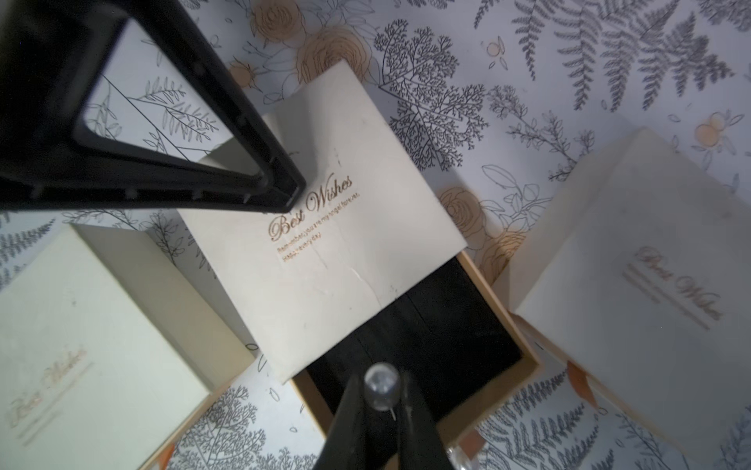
Please work out how wide the pearly round earring near (381, 387) is. No need to be exact. Spell it out.
=> one centimetre
Can you tell how far the pearly round earring near (381, 387) is from the camera? No need to be exact. Spell it out.
=> nine centimetres
